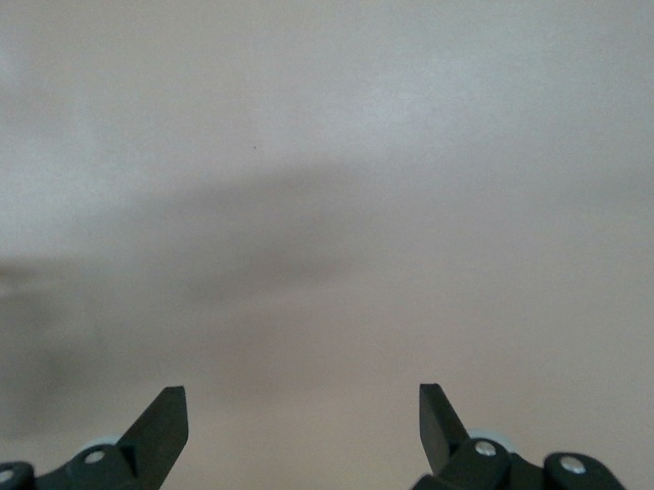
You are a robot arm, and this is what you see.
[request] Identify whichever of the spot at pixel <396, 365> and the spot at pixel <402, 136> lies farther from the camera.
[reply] That's the spot at pixel <396, 365>.
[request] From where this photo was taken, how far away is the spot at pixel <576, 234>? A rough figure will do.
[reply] Somewhere near 50 centimeters.
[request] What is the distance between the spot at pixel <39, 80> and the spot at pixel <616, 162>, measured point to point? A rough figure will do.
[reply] They're about 70 centimeters apart.
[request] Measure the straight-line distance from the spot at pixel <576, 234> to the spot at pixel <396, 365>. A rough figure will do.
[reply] Close to 29 centimeters.
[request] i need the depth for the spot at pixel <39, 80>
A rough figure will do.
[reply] About 47 centimeters from the camera.
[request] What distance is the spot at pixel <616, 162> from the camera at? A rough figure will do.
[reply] Roughly 47 centimeters.
